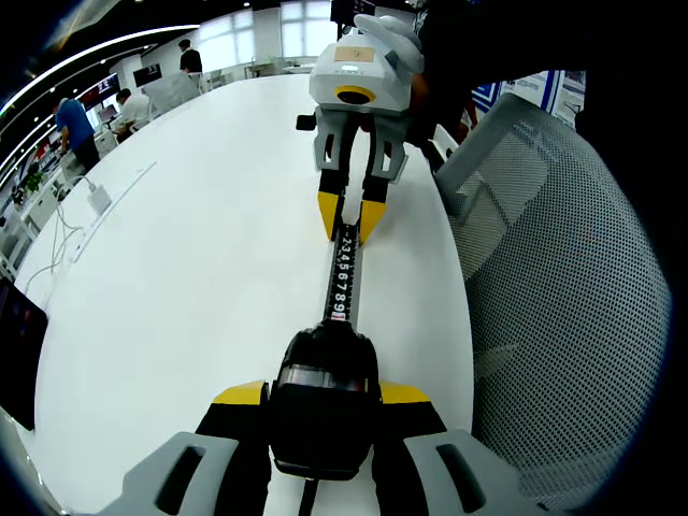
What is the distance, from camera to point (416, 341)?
6.94 inches

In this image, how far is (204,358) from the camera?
15.8 centimetres

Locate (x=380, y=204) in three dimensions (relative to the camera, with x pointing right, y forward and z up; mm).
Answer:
(43, 201, 62)

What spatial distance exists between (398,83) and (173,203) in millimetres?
323

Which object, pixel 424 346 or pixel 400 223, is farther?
pixel 400 223

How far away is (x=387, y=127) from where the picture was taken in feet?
0.553

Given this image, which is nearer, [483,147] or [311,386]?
[311,386]

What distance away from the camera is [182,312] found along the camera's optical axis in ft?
0.586

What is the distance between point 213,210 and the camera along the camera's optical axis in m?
0.256

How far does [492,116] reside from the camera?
0.207 meters

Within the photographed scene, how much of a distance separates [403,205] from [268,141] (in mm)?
288

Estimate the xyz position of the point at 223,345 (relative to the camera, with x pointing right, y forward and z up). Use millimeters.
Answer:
(-90, 166, -60)

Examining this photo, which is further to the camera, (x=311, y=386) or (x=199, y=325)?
(x=199, y=325)

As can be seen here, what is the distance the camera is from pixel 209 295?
0.191m

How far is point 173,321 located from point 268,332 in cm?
9.6

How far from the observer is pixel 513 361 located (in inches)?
5.70

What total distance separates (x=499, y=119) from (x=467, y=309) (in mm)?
273

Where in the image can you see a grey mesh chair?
[559,291]
